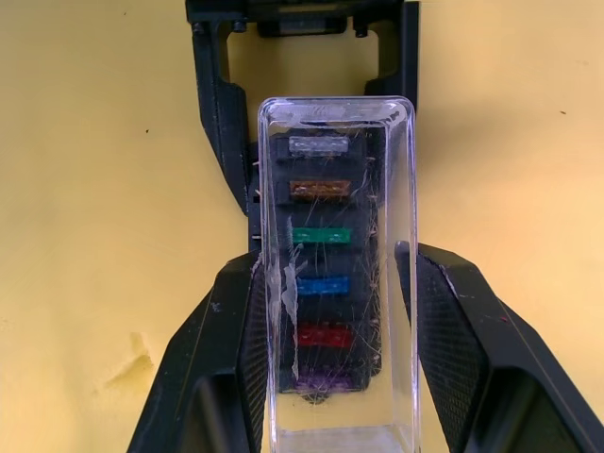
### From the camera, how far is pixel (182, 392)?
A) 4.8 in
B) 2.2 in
B

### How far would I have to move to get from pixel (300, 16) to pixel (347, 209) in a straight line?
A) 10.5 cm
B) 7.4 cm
B

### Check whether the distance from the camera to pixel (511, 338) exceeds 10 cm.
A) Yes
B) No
B

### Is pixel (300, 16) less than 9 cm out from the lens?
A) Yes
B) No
B

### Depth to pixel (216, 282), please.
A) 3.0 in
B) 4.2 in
A

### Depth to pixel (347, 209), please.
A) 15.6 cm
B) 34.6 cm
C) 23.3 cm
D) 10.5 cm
D

